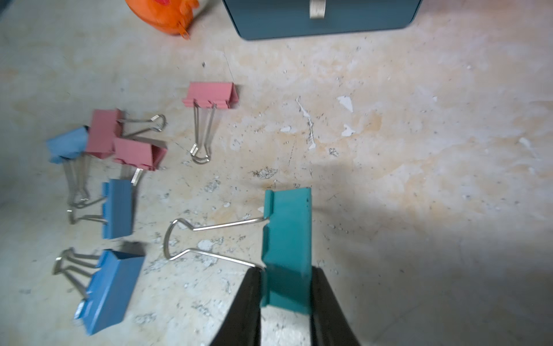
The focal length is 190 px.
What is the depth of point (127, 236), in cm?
18.7
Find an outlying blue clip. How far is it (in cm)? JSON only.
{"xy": [66, 146], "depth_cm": 21.8}
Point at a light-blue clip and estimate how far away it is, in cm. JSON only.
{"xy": [106, 294], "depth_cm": 15.1}
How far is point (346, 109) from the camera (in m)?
0.183
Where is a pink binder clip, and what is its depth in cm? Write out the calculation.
Pixel: (106, 129)
Endpoints: (98, 157), (110, 110)
Size in the image = √((110 - 98)² + (157 - 110)²) = 49 px
Real size ≈ 5.2 cm
Depth = focal length × real size / size in the image = 190 × 5.2 / 49 = 20.2 cm
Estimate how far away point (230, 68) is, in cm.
22.3
